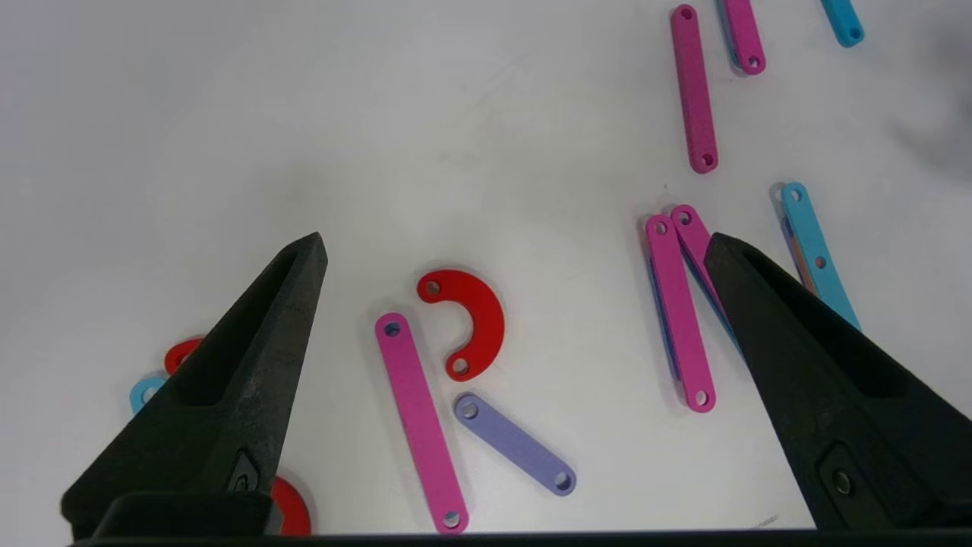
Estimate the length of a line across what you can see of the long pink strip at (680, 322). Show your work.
Actual size ≈ 12.9 cm
Endpoints: (655, 216), (702, 411)
Apparent size = sqrt((702 - 655)^2 + (411 - 216)^2) = 201 px
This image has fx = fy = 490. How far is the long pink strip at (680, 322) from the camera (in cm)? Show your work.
Distance = focal length * actual size / apparent size = 490 * 12.9 / 201 = 31.4 cm
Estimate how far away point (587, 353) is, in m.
0.31
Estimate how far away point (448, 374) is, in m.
0.29
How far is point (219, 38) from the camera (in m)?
0.31
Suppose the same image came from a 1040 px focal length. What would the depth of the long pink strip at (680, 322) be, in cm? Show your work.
Distance = focal length * actual size / apparent size = 1040 * 12.9 / 201 = 66.7 cm
